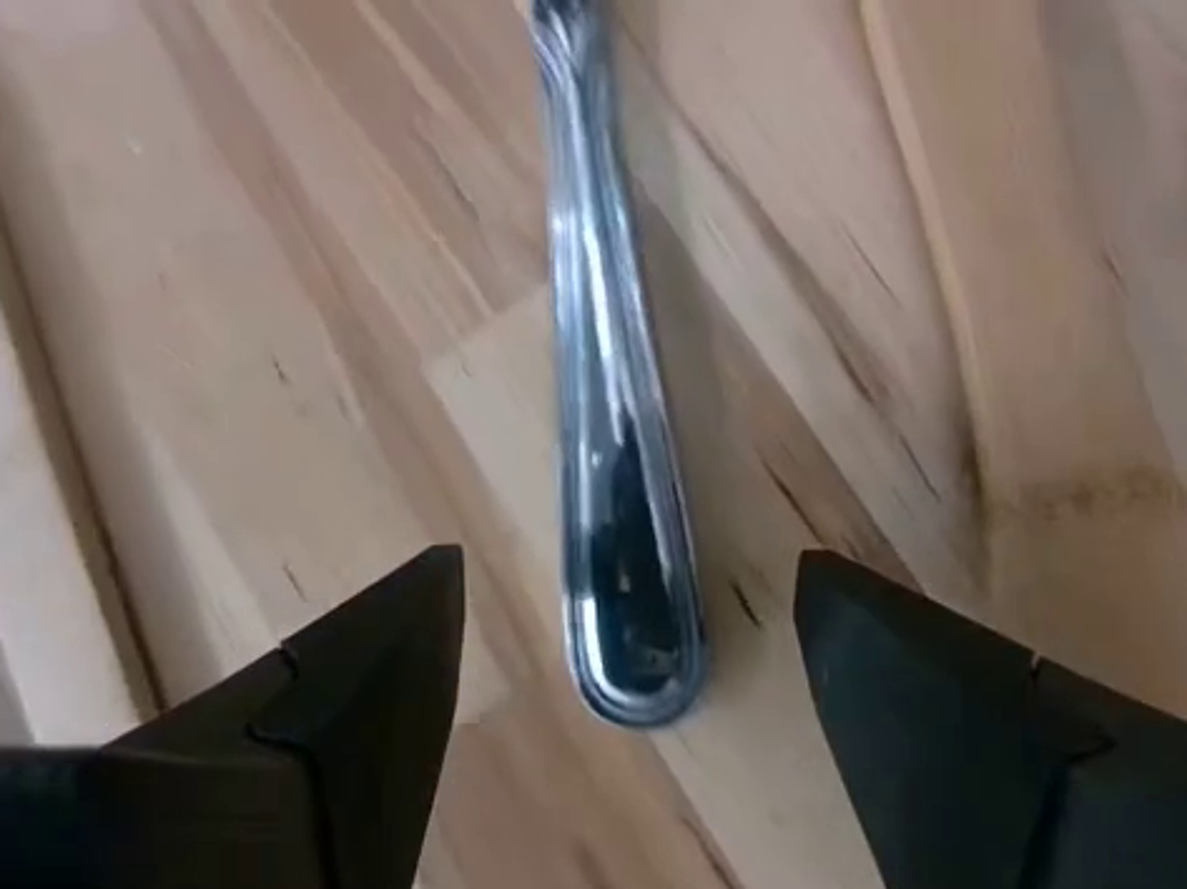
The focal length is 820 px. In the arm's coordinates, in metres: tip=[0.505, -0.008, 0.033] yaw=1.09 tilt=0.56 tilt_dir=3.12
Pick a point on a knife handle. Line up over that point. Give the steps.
Knife handle: at (611, 475)
Where the gripper would land: (647, 599)
Error right in the image ≈ -0.005 m
Error up in the image ≈ 0.018 m
Image right, in the arm's axes = (cos(yaw), sin(yaw)) = (cos(1.09), sin(1.09)) = (0.462, 0.887)
Image up, in the arm's axes = (-sin(yaw), cos(yaw)) = (-0.887, 0.462)
Move = error right × image right + error up × image up = -0.005 × (0.462, 0.887) + 0.018 × (-0.887, 0.462) = (-0.018, 0.004) m
Goal = tip + move = (0.505, -0.008) + (-0.018, 0.004) = (0.487, -0.004) m
Distance to move = √((-0.018)² + 0.004²) = 0.018 m
Lined up already (within 0.02 m)? 0.018 < 0.02, so yes
